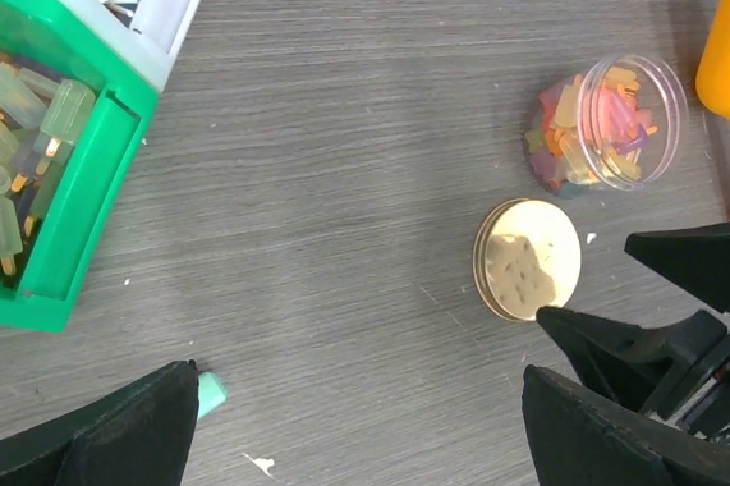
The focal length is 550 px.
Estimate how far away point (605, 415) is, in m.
0.103
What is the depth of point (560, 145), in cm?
35.1
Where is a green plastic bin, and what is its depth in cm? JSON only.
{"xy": [23, 24], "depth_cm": 20.7}
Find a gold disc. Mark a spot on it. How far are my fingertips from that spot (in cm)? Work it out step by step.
Where the fingertips would meet: at (358, 373), depth ≈ 14.9 cm
Gold disc: at (528, 252), depth ≈ 37.3 cm
Forward = object depth - fingertip depth = 37.3 - 14.9 = 22.4 cm
Right of the fingertips ≈ 11.1 cm
Down from the fingertips ≈ -5.4 cm
Straight-line distance = √(forward² + right² + down²) = √(22.4² + 11.1² + (-5.4)²) = 25.6 cm
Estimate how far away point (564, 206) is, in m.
0.396
